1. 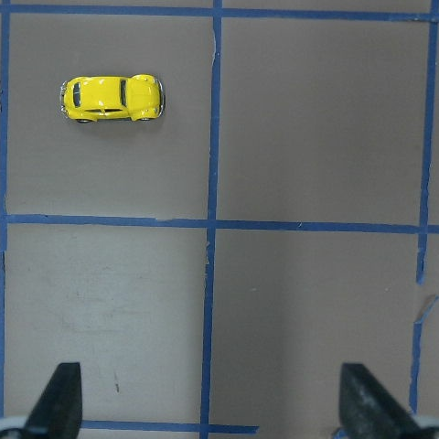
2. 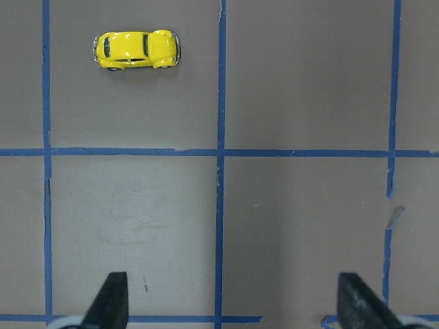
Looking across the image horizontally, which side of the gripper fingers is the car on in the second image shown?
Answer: left
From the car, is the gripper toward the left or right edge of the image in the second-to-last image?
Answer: right
